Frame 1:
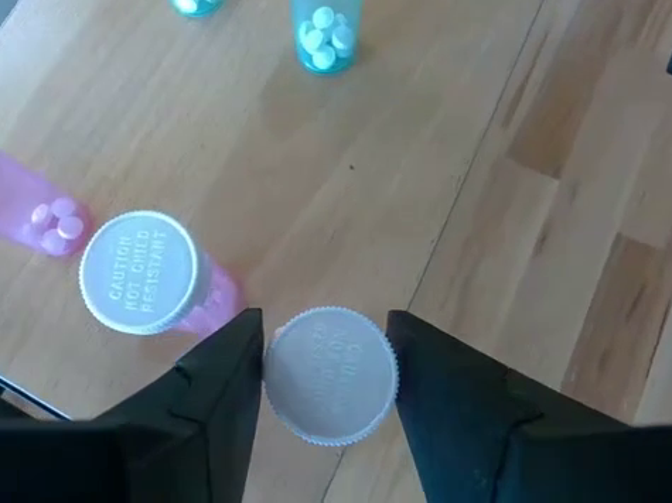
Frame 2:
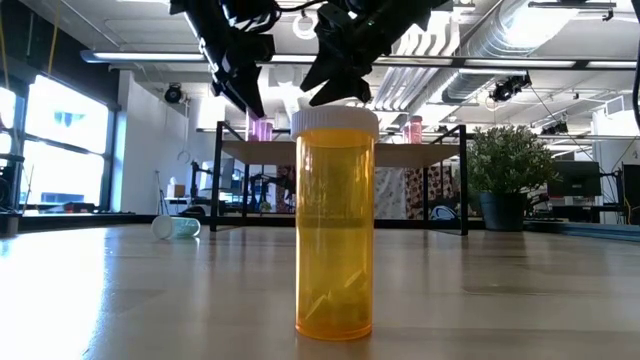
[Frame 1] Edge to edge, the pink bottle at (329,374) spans 2.6 cm.
